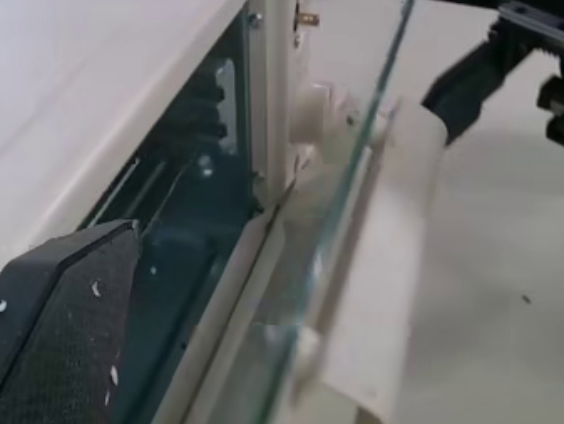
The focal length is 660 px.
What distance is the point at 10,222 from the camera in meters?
0.139

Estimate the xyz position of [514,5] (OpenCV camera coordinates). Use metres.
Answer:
(0.091, -0.081, 0.254)

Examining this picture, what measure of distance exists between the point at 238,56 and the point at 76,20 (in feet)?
0.376

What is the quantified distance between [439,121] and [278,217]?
0.125m

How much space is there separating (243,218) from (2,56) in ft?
0.635

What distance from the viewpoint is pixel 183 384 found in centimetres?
28.8

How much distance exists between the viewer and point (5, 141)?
0.158 m

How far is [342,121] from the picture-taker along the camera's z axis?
37.7 centimetres

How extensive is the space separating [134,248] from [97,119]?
7.0 cm

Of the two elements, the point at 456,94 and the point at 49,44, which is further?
the point at 456,94

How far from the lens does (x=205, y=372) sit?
0.303 m

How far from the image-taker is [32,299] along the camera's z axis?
0.234 ft

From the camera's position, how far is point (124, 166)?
16.3 cm

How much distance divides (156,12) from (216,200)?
166 millimetres

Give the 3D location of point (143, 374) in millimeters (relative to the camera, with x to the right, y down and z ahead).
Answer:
(-59, 69, 283)

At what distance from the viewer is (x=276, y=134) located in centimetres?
34.2

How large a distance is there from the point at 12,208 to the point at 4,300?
76 mm

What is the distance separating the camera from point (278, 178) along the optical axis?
362 millimetres

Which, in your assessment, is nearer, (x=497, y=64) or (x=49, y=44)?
(x=49, y=44)

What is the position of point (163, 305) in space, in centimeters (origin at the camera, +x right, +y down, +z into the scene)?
(-5.6, 4.4, 31.7)
